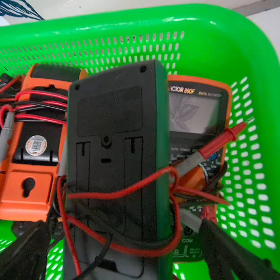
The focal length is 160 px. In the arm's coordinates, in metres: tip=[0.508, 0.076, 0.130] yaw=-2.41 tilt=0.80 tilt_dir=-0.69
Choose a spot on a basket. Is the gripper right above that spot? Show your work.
Basket: at (116, 21)
Spot straight below the gripper: (124, 226)
Gap right in the picture ≈ -0.011 m
Gap up in the picture ≈ 0.176 m
Picture right, in the arm's axes = (cos(yaw), sin(yaw)) = (cos(-2.41), sin(-2.41)) = (-0.744, -0.668)
Picture up, in the arm's axes = (-sin(yaw), cos(yaw)) = (0.668, -0.744)
Move = gap right × picture right + gap up × picture up = -0.011 × (-0.744, -0.668) + 0.176 × (0.668, -0.744) = (0.126, -0.124) m
Goal = tip + move = (0.508, 0.076) + (0.126, -0.124) = (0.634, -0.048) m
Length of the move = √(0.126² + (-0.124)²) = 0.177 m
Lined up (within 0.02 m)? 0.177 ≥ 0.02, so no
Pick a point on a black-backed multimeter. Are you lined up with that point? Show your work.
Black-backed multimeter: at (116, 145)
Spot straight below the gripper: (124, 226)
Gap right in the picture ≈ -0.006 m
Gap up in the picture ≈ 0.049 m
Picture right, in the arm's axes = (cos(yaw), sin(yaw)) = (cos(-2.41), sin(-2.41)) = (-0.744, -0.668)
Picture up, in the arm's axes = (-sin(yaw), cos(yaw)) = (0.668, -0.744)
Move = gap right × picture right + gap up × picture up = -0.006 × (-0.744, -0.668) + 0.049 × (0.668, -0.744) = (0.037, -0.032) m
Goal = tip + move = (0.508, 0.076) + (0.037, -0.032) = (0.545, 0.044) m
Length of the move = √(0.037² + (-0.032)²) = 0.049 m
Lined up (within 0.02 m)? 0.049 ≥ 0.02, so no
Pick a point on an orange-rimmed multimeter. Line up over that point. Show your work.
Orange-rimmed multimeter: at (197, 116)
Spot straight below the gripper: (124, 226)
Gap right in the picture ≈ 0.062 m
Gap up in the picture ≈ 0.081 m
Picture right, in the arm's axes = (cos(yaw), sin(yaw)) = (cos(-2.41), sin(-2.41)) = (-0.744, -0.668)
Picture up, in the arm's axes = (-sin(yaw), cos(yaw)) = (0.668, -0.744)
Move = gap right × picture right + gap up × picture up = 0.062 × (-0.744, -0.668) + 0.081 × (0.668, -0.744) = (0.008, -0.102) m
Goal = tip + move = (0.508, 0.076) + (0.008, -0.102) = (0.516, -0.026) m
Length of the move = √(0.008² + (-0.102)²) = 0.102 m
Lined up before moving (within 0.02 m)? 0.102 ≥ 0.02, so no
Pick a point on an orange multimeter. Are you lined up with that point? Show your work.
Orange multimeter: at (28, 188)
Spot straight below the gripper: (124, 226)
Gap right in the picture ≈ -0.093 m
Gap up in the picture ≈ 0.022 m
Picture right, in the arm's axes = (cos(yaw), sin(yaw)) = (cos(-2.41), sin(-2.41)) = (-0.744, -0.668)
Picture up, in the arm's axes = (-sin(yaw), cos(yaw)) = (0.668, -0.744)
Move = gap right × picture right + gap up × picture up = -0.093 × (-0.744, -0.668) + 0.022 × (0.668, -0.744) = (0.084, 0.046) m
Goal = tip + move = (0.508, 0.076) + (0.084, 0.046) = (0.592, 0.122) m
Length of the move = √(0.084² + 0.046²) = 0.096 m
Lined up (within 0.02 m)? 0.096 ≥ 0.02, so no
